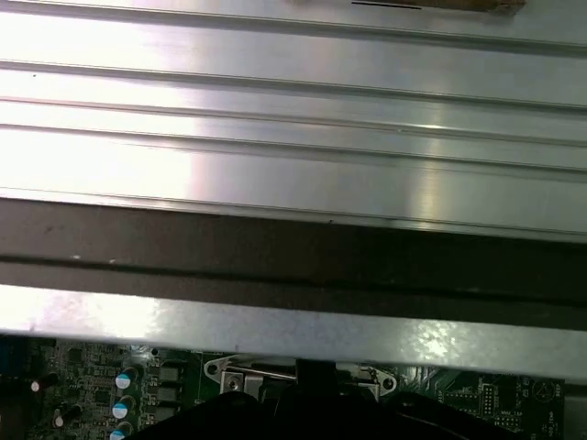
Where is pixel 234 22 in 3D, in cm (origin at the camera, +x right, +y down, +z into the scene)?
(-3.6, -12.5, 22.3)

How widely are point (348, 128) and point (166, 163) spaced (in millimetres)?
113

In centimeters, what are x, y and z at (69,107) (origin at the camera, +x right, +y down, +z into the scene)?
(-13.6, -7.2, 21.9)

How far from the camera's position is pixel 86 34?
0.724 feet

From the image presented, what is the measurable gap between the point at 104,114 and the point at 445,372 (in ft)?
0.813

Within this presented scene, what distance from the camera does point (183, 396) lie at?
0.634 ft

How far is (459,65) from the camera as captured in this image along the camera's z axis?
8.71 inches

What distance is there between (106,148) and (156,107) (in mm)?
39

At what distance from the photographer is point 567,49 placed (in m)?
0.220

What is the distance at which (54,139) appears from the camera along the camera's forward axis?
21.9 centimetres

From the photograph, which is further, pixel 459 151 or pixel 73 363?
pixel 459 151

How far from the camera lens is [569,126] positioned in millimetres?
218

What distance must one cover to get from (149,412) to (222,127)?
0.166 m

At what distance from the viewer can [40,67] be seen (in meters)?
0.220

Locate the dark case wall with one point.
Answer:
[293, 266]

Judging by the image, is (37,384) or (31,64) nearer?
(37,384)

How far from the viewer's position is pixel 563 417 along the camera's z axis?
0.636 ft

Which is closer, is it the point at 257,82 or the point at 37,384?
the point at 37,384
